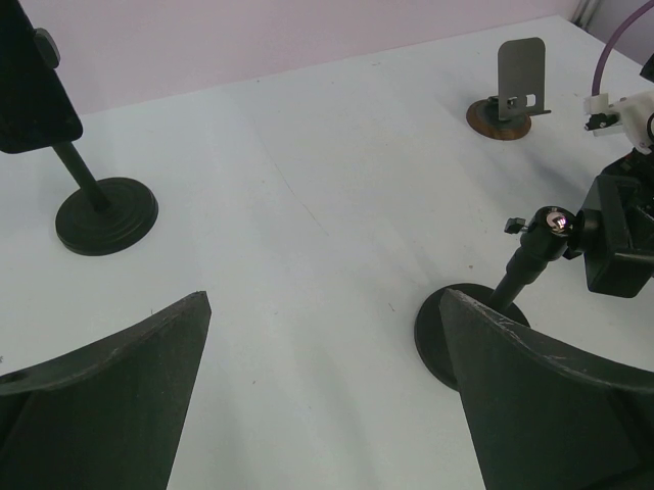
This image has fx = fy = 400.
**Turned upside down by a half turn, would the image show the black stand seen at (112, 211) in its left half?
A: yes
B: no**
B

**Of two statements, 'the black phone is left of the centre' and 'the black phone is right of the centre', which is true, the first or the second?
A: the second
B: the first**
B

